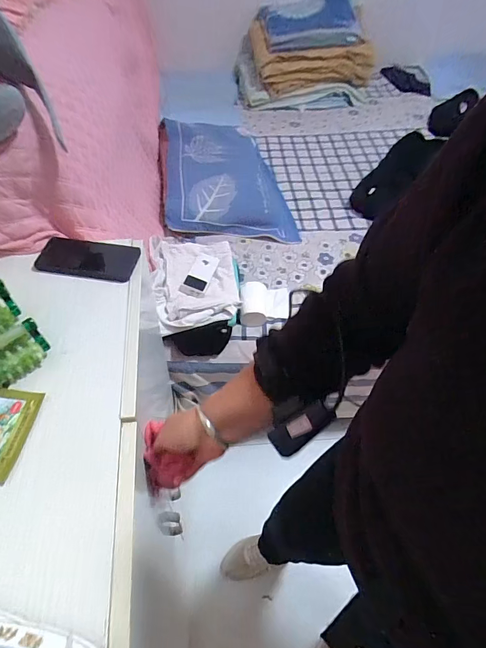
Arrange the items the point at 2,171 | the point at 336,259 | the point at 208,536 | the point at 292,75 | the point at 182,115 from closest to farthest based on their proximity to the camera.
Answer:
the point at 2,171 < the point at 208,536 < the point at 336,259 < the point at 182,115 < the point at 292,75

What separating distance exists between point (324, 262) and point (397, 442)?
0.963m

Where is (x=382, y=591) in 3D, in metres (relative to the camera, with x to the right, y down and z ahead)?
(0.134, 0.259, 0.349)

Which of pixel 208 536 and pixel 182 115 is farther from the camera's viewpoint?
pixel 182 115

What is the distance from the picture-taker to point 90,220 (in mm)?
691

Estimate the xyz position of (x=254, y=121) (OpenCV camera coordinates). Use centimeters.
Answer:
(4.5, -95.9, 192.2)

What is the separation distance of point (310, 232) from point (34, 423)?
117.5cm

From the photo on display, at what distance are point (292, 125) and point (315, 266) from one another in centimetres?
99.5

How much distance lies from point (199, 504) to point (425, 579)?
0.891m

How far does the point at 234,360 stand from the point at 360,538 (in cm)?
65.8

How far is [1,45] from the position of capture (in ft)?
1.837

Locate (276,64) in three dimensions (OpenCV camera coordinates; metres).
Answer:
(0.149, -1.252, 1.991)

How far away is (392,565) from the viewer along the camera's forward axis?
1.175ft

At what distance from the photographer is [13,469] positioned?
0.379m

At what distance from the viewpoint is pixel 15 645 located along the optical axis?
256mm

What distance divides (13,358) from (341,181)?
1520mm

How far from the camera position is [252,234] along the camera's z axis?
4.395 ft

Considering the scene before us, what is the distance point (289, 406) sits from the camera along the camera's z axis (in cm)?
38.5

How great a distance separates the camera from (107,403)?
44.0 centimetres

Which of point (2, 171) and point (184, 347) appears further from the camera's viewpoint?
point (184, 347)

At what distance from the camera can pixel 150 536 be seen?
1009 millimetres

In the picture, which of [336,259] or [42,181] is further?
[336,259]

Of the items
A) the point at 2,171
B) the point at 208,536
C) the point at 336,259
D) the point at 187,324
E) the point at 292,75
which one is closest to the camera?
the point at 2,171
